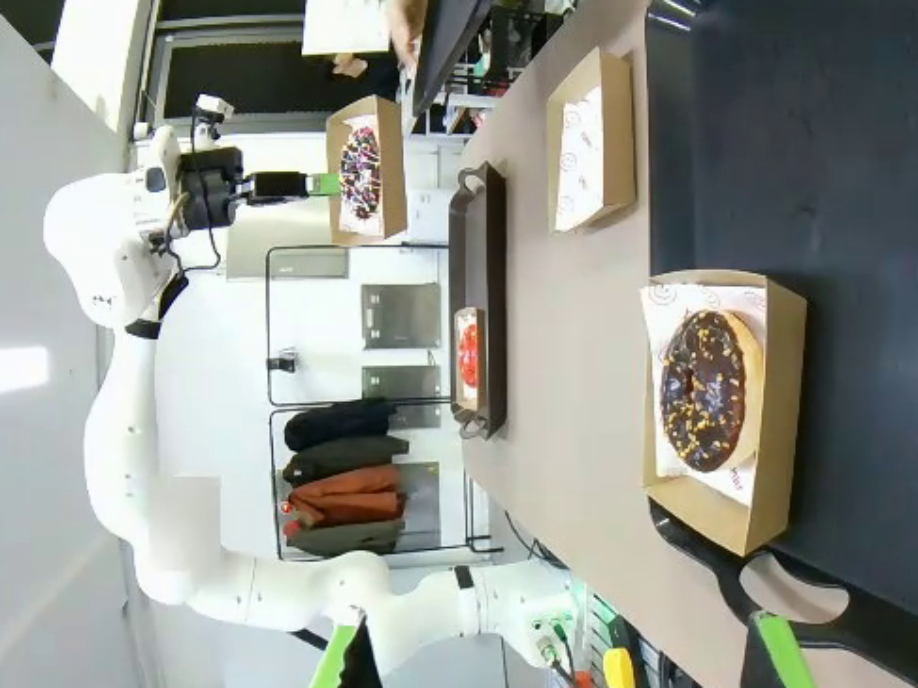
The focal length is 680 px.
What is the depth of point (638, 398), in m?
0.546
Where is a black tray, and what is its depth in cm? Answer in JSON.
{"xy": [837, 146], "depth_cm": 29.5}
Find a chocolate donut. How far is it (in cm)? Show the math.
Location: (713, 381)
Edges: (711, 311), (711, 470)
Size in the image = 470 - 311 = 159 px
Real size ≈ 8.9 cm
Depth = focal length · real size / size in the image = 680 · 8.9 / 159 = 38.1 cm
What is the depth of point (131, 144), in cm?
329.5
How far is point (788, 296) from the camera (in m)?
0.321
